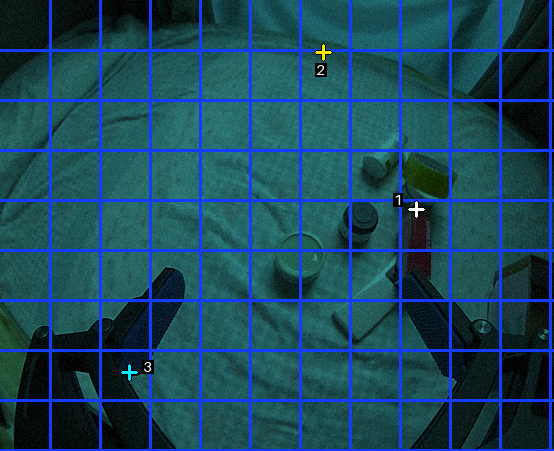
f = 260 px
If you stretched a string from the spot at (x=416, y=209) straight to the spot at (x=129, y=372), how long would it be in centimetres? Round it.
46 centimetres
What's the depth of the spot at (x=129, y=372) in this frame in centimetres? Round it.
7 centimetres
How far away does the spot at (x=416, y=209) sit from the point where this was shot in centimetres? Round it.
41 centimetres
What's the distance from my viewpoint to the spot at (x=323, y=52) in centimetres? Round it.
58 centimetres
